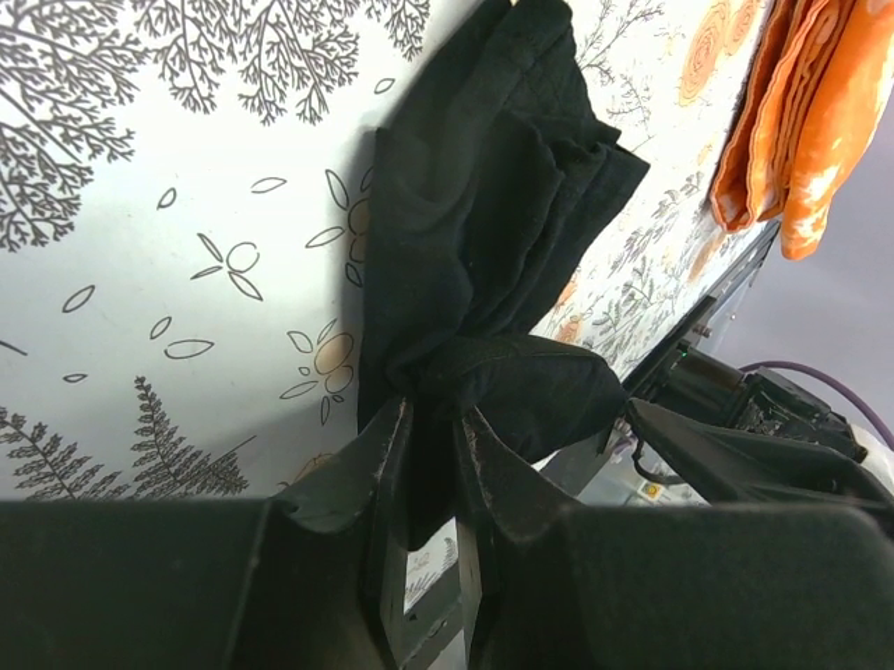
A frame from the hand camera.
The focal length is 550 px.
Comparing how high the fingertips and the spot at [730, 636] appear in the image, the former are higher.
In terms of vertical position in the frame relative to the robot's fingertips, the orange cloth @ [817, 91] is further up.
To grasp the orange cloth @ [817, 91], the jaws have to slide right.
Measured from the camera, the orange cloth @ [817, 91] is 29.8 centimetres away.
